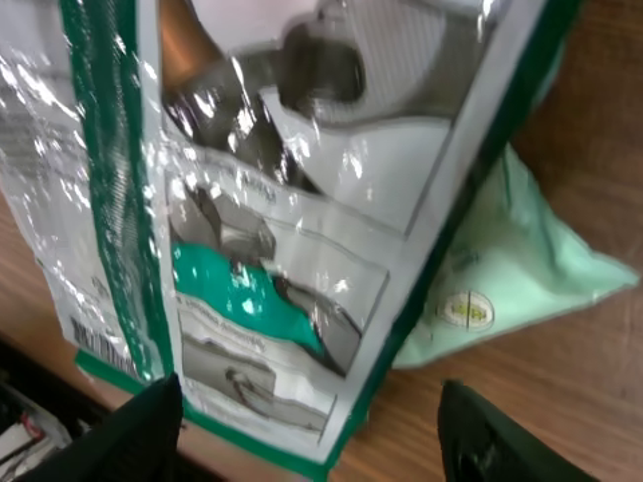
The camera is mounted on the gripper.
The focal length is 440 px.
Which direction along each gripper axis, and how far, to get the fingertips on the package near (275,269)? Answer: 0.7 cm left / 2.6 cm up / 1.1 cm forward.
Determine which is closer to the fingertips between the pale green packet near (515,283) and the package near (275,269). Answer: The package.
